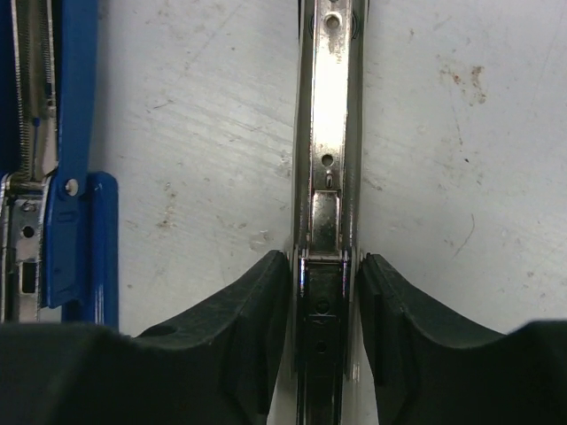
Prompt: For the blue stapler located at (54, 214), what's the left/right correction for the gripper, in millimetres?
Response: 91 millimetres to the left.

